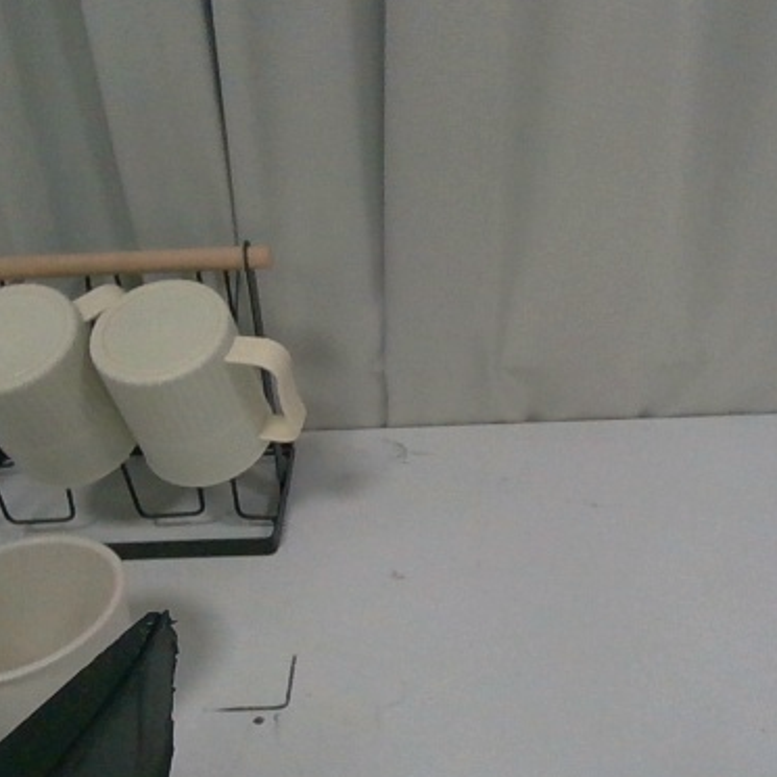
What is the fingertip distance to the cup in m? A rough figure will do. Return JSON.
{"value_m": 0.37}
